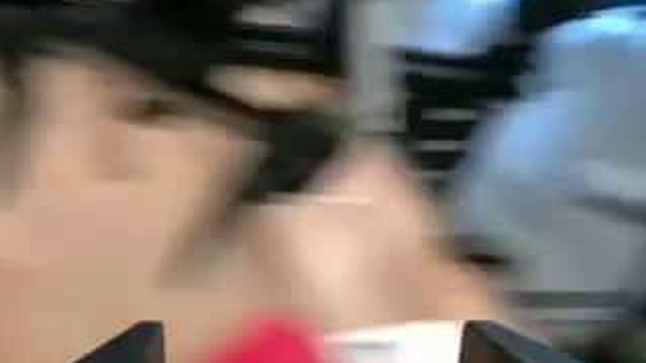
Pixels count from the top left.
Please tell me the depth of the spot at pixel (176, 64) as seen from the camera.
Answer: Maybe 28.9 cm.
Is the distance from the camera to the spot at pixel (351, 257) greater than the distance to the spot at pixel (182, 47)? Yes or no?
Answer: Yes
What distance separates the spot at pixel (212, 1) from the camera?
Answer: Maybe 26.1 cm.
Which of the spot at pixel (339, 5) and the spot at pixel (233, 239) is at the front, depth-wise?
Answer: The spot at pixel (233, 239) is in front.
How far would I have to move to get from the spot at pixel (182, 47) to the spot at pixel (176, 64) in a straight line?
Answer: Roughly 0.8 cm.
